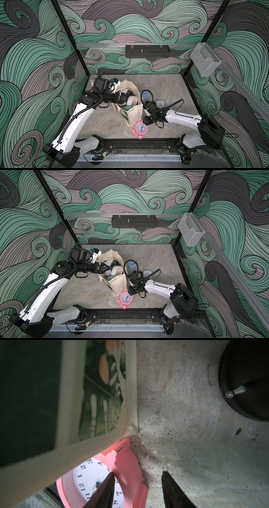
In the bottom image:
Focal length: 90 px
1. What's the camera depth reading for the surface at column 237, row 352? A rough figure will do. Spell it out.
eight centimetres
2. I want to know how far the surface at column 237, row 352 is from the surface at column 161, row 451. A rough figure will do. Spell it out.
twelve centimetres
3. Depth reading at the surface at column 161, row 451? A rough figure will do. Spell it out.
twelve centimetres
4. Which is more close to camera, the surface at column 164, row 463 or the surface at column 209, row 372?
the surface at column 209, row 372
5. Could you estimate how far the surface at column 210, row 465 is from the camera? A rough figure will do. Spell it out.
eleven centimetres
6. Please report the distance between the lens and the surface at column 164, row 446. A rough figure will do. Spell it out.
twelve centimetres
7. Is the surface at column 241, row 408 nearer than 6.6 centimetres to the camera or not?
no
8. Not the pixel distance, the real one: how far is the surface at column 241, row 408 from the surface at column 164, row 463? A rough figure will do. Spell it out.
nine centimetres
